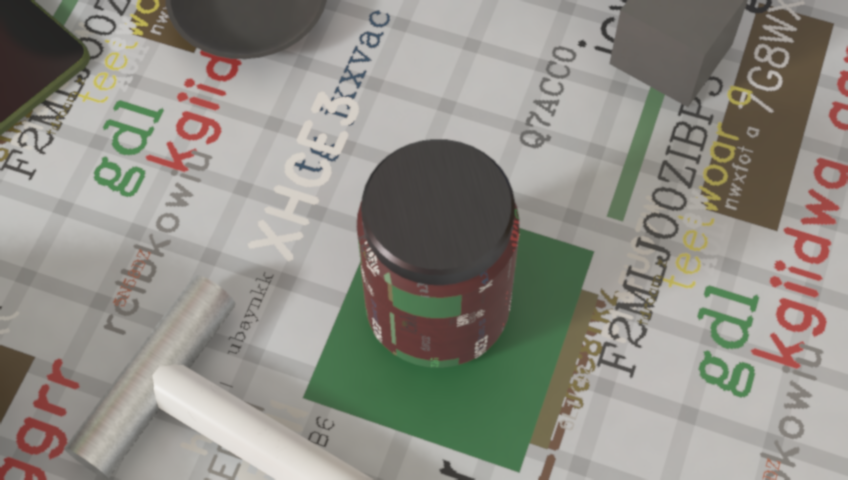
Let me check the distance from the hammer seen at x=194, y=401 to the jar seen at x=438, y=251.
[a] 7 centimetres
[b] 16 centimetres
[b]
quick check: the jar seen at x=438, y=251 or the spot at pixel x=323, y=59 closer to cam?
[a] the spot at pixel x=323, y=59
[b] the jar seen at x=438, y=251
[b]
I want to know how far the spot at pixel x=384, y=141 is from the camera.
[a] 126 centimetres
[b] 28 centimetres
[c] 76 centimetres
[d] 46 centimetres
[c]
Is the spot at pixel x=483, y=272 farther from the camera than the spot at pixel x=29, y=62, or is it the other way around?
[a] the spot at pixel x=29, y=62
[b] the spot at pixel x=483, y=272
[a]
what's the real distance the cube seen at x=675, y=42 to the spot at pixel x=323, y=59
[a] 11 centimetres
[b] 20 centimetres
[b]
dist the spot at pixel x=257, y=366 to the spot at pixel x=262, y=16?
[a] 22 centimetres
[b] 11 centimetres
[a]
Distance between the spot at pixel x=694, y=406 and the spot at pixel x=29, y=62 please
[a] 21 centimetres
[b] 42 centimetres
[b]
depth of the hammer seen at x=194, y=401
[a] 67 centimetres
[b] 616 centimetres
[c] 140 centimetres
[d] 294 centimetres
[a]
